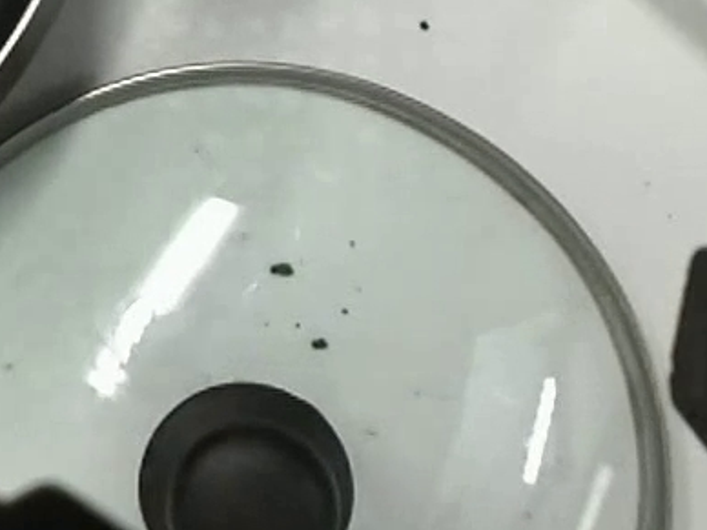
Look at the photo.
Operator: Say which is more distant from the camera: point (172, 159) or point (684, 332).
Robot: point (172, 159)
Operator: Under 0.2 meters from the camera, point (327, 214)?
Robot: no
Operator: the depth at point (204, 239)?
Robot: about 0.421 meters
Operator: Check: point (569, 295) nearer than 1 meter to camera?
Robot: yes
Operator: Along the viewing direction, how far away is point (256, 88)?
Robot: about 0.420 meters
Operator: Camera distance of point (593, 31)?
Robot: about 0.434 meters
